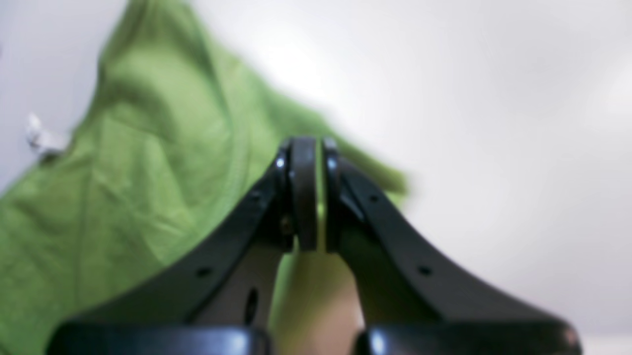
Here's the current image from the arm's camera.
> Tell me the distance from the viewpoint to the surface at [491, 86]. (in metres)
Somewhere near 0.21 metres.
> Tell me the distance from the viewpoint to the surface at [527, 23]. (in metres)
Somewhere near 0.23 metres.
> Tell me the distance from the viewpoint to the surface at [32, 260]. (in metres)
Somewhere near 0.15 metres.
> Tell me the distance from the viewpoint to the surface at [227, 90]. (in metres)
Somewhere near 0.18 metres.
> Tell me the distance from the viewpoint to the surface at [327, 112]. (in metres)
Somewhere near 0.20 metres.
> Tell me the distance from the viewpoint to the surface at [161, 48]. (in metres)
Somewhere near 0.20 metres.
